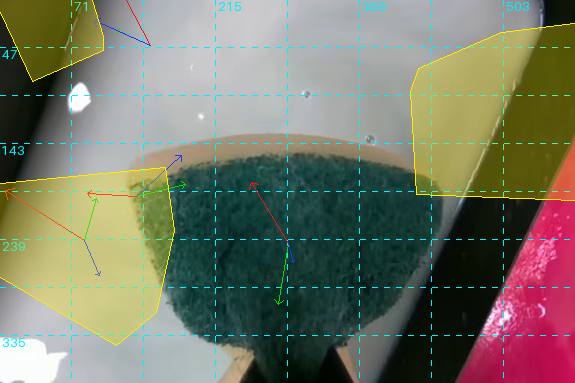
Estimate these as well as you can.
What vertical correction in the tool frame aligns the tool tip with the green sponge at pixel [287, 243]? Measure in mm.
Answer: up by 28 millimetres
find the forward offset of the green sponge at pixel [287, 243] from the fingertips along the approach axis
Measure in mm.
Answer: about 6 millimetres
